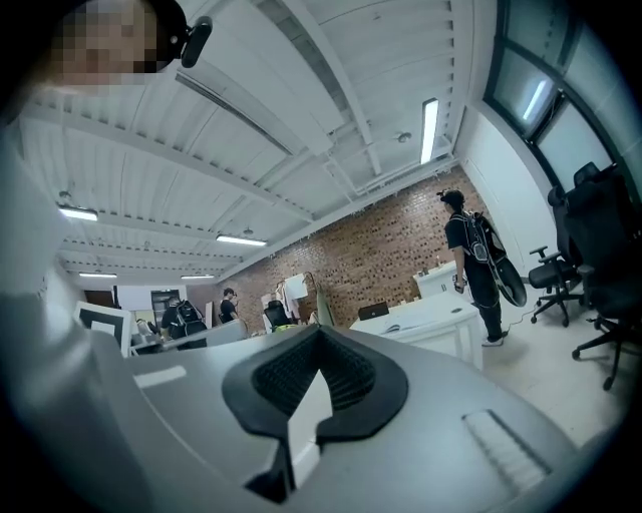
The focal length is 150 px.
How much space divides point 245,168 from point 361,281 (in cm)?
277.4

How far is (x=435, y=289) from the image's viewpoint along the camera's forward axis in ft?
6.469

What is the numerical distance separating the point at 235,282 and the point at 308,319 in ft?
10.888

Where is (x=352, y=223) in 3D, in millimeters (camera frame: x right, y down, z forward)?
(646, -581, 3124)

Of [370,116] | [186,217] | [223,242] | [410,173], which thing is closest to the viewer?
[370,116]

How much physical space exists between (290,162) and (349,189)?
4.645 feet

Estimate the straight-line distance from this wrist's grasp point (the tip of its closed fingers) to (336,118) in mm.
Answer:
1759

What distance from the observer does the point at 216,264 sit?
466.2 cm

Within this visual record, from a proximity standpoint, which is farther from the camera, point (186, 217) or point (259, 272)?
point (259, 272)

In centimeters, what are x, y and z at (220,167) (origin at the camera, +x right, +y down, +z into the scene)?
(-133.3, -109.6, 161.1)

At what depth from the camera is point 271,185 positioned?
2.297 metres

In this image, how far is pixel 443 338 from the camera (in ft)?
1.815

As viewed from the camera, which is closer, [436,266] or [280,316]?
[436,266]

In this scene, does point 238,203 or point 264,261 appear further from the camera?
point 264,261

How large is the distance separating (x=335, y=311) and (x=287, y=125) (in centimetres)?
324.2

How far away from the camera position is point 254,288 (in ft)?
14.620

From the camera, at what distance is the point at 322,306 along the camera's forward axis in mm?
2806

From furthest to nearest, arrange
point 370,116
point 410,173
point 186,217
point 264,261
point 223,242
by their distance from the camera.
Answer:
point 264,261, point 223,242, point 410,173, point 186,217, point 370,116

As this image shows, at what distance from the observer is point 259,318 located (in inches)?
168.01

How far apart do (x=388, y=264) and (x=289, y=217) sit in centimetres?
238.1

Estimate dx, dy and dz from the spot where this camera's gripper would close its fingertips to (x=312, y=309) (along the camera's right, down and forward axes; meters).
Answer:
(-0.216, 1.299, 3.286)

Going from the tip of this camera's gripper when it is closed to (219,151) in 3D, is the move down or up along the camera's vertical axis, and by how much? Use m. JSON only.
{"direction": "up", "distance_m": 1.235}

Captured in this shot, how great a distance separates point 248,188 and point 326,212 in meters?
1.896

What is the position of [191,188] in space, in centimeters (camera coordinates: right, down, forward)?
(-190.2, -91.0, 169.6)

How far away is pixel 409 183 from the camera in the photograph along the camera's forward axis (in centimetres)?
256.2

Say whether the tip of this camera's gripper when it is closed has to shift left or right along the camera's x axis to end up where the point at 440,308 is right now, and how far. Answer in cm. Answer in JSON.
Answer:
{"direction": "right", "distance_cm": 73.9}

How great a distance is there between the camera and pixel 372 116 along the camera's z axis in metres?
1.498
